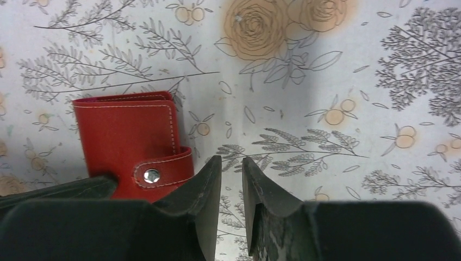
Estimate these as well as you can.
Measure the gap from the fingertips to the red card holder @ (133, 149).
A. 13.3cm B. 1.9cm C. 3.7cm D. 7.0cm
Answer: D.
